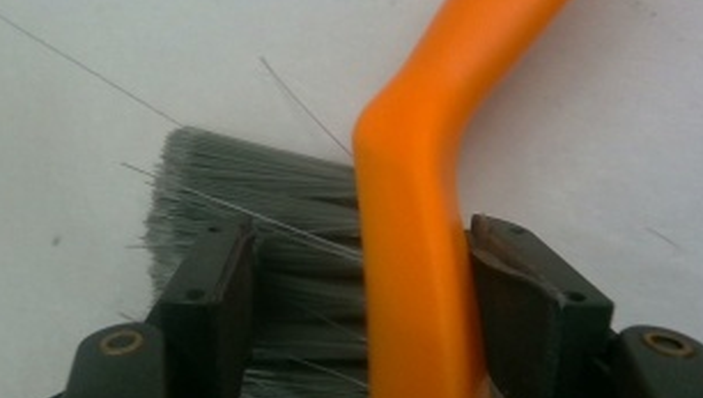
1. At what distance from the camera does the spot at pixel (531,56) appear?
130 mm.
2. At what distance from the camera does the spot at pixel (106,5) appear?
165 mm.
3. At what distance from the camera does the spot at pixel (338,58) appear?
140 mm.
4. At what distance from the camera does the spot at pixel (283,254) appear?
106 mm.
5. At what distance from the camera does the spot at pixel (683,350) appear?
65 mm.
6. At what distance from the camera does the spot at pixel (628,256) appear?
109 mm.
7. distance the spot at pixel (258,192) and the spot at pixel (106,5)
101 mm.
